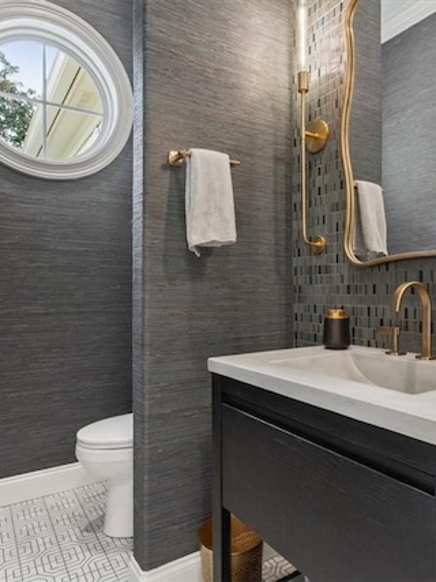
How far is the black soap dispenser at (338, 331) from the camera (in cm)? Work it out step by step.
Opposite edges: (335, 307), (337, 350)
True size ~ 14.2 cm
Size in the image = sqrt((337 - 335)**2 + (350 - 307)**2) = 43 px
Focal length ~ 430 px
Depth = focal length * true size / size in the image = 430 * 14.2 / 43 = 142.0 cm
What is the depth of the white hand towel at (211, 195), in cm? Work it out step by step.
Opposite edges: (193, 148), (198, 255)
True size ~ 36.9 cm
Size in the image = sqrt((198 - 193)**2 + (255 - 148)**2) = 107 px
Depth = focal length * true size / size in the image = 430 * 36.9 / 107 = 148.3 cm
